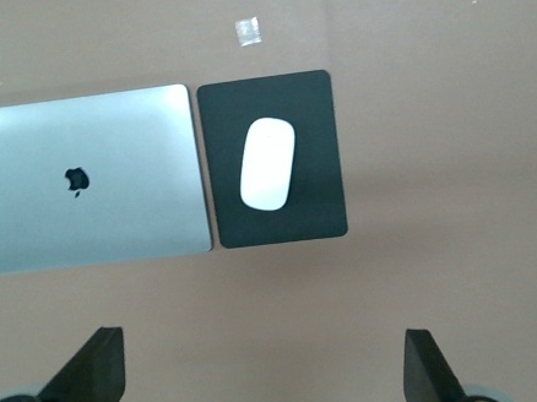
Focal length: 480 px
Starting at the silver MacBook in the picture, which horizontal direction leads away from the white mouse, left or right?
left
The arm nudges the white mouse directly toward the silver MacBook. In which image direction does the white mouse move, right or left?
left
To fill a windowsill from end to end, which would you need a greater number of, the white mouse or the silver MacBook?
the white mouse
